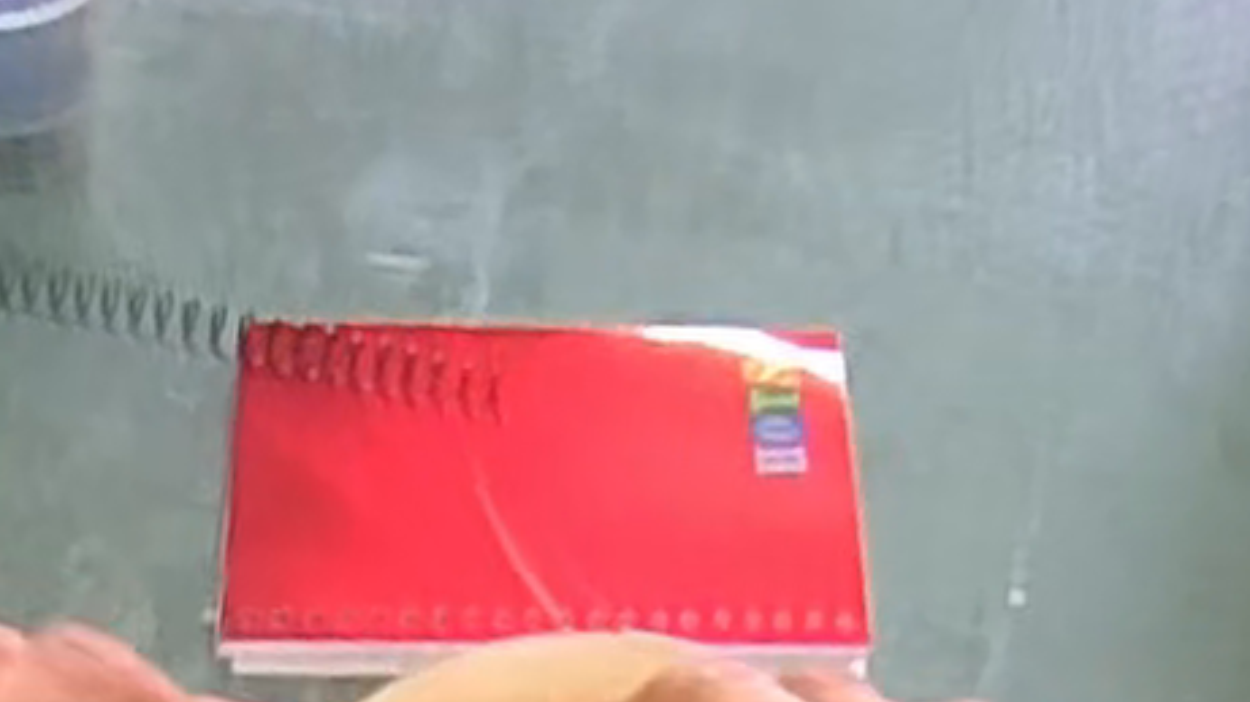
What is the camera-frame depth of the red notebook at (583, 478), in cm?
45.1
